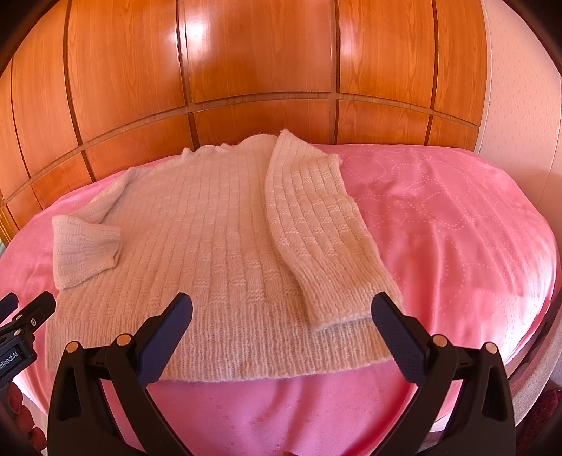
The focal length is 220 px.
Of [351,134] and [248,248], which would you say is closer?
[248,248]

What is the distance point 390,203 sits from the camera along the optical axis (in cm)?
30.9

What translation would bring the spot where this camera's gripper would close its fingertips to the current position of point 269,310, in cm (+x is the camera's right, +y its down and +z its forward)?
(-1.1, 3.4, 6.6)

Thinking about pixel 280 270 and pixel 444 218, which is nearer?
pixel 280 270

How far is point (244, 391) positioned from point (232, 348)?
0.04 meters

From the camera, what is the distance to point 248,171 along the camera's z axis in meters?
0.40

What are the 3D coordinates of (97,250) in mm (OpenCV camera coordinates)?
(-276, 24, 238)

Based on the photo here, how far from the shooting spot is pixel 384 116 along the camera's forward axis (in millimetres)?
542

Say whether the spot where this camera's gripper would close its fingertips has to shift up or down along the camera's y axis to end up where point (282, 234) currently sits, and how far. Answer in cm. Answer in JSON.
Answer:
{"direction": "up", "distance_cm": 3.8}

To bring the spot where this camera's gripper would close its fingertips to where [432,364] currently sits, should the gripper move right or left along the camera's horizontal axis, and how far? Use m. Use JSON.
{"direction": "right", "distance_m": 0.053}

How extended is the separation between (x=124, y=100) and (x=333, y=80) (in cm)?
57.3

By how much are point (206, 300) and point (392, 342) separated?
0.18 meters

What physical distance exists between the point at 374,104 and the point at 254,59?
369mm

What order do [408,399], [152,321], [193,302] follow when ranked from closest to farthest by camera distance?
[152,321]
[408,399]
[193,302]

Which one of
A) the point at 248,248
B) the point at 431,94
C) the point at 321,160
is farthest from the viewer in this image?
the point at 431,94

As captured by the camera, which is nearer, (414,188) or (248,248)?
(248,248)

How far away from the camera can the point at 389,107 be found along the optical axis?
0.52m

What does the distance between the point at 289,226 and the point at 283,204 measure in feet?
0.15

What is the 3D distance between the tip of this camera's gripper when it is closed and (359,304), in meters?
0.08

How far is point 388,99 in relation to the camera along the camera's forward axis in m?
0.50

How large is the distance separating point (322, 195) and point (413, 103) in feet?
1.91

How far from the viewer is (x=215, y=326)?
182 millimetres

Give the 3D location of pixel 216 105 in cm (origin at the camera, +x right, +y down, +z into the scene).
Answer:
(-16.6, -33.7, 46.7)

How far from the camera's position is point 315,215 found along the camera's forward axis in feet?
0.86

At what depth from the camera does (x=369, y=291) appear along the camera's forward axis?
17.8cm

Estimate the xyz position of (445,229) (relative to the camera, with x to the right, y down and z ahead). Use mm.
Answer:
(249, -9, 254)

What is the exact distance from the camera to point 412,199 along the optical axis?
1.053ft
